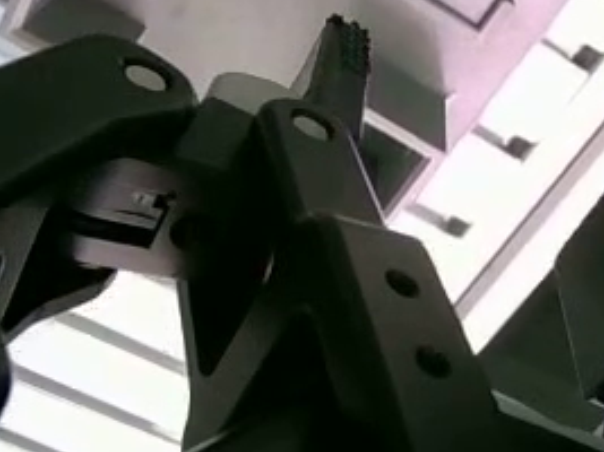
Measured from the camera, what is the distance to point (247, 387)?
0.324 ft

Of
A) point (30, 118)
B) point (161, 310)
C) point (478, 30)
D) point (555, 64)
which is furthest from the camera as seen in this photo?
point (161, 310)

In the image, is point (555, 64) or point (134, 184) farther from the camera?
point (555, 64)

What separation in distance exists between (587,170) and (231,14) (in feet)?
0.44

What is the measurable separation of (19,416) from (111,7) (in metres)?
0.21

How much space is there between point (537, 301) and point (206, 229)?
1350 mm

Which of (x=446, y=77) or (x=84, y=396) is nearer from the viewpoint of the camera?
(x=446, y=77)

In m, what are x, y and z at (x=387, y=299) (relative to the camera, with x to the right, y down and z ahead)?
(0.008, 0.007, 0.087)

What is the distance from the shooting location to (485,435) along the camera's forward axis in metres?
0.08

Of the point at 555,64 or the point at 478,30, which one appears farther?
the point at 555,64

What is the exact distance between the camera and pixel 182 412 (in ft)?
1.32

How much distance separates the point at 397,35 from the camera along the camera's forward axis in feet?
0.93

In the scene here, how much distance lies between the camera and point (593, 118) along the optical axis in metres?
0.30

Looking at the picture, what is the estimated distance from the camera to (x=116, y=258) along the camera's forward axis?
0.11m

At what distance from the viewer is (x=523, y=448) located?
0.256ft

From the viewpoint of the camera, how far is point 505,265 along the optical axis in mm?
338

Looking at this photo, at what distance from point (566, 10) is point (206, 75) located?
4.71 inches

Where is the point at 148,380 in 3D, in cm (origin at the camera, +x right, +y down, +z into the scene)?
(-6.4, 6.6, 39.3)

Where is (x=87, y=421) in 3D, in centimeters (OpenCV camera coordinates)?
(-9.3, 8.6, 41.0)

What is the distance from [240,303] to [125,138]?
0.02 metres

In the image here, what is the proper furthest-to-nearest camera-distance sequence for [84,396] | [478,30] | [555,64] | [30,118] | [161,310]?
1. [84,396]
2. [161,310]
3. [555,64]
4. [478,30]
5. [30,118]

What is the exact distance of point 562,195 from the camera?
31.8 centimetres

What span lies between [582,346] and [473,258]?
201mm
